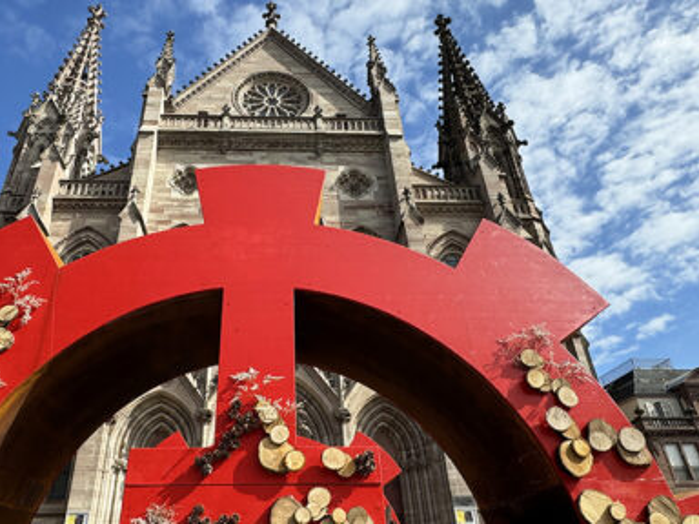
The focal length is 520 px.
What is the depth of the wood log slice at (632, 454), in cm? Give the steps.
Edge pixels: (616, 453), (652, 453)
Physical span ≈ 36.6 cm
Span in the image = 652 - 616 = 36 px
Depth = focal length * physical span / span in the image = 520 * 36.6 / 36 = 528.7 cm
